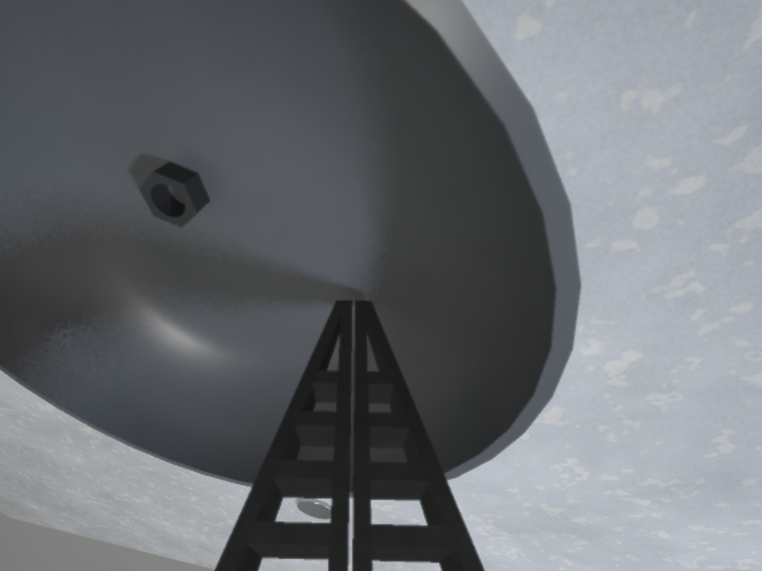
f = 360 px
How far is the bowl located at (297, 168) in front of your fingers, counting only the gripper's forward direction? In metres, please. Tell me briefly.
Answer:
0.01m or so.
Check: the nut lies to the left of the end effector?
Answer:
yes
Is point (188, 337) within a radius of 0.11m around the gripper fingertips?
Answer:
yes
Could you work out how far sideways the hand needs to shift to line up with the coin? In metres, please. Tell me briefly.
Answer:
0.02m to the left, approximately.
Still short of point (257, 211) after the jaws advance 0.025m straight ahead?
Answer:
no
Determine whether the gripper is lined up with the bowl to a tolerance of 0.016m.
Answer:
no
